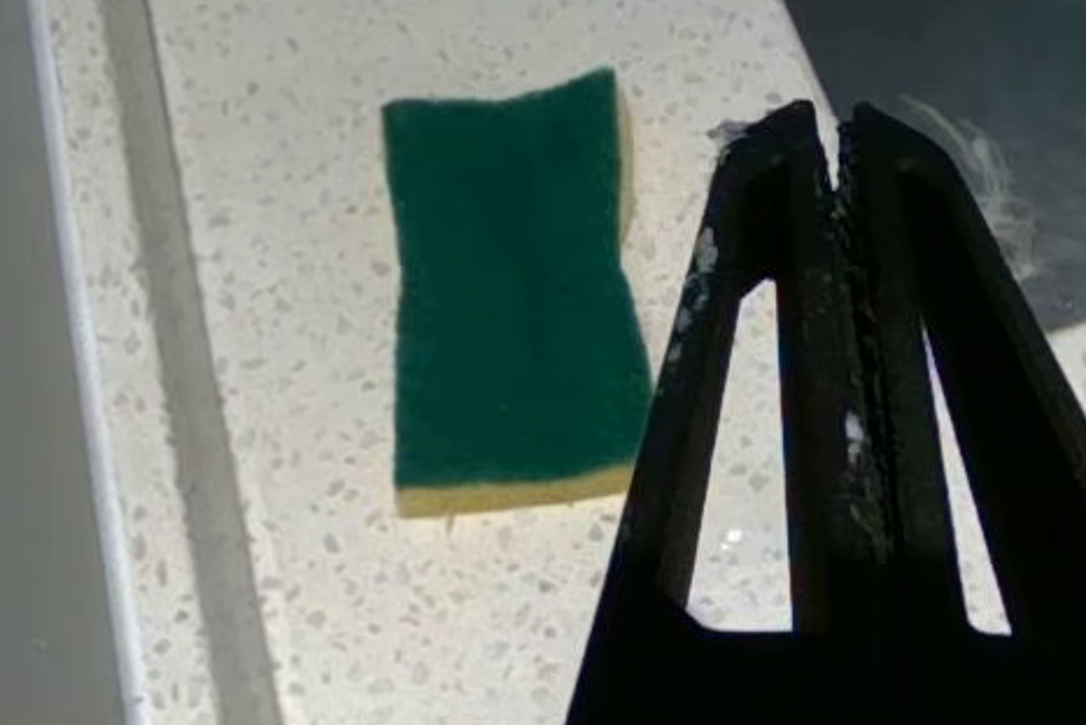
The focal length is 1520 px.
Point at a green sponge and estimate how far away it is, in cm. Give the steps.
Position in the image: (520, 376)
Edge pixels: (403, 304), (625, 282)
Apparent span = sqrt((625 - 403)^2 + (304 - 282)^2) = 223 px
Actual span: about 5.1 cm
Depth = focal length * actual span / apparent span = 1520 * 5.1 / 223 = 34.8 cm
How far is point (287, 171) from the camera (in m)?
0.365
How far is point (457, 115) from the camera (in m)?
0.368
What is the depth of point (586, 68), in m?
0.374
